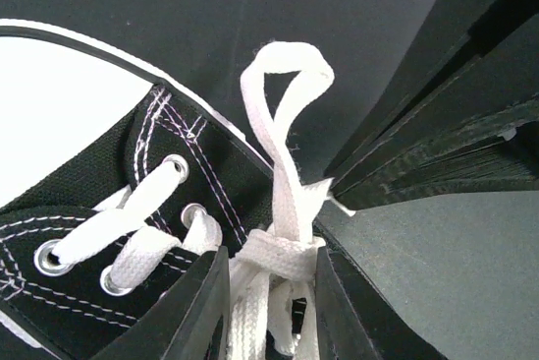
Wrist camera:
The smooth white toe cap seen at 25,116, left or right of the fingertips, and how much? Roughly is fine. Left by 3 inches
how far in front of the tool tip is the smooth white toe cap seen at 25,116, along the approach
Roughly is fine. 1 inch
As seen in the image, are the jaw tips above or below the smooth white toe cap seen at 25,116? Below
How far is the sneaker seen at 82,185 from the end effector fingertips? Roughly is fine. 2 inches
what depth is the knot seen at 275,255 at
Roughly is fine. 4 inches
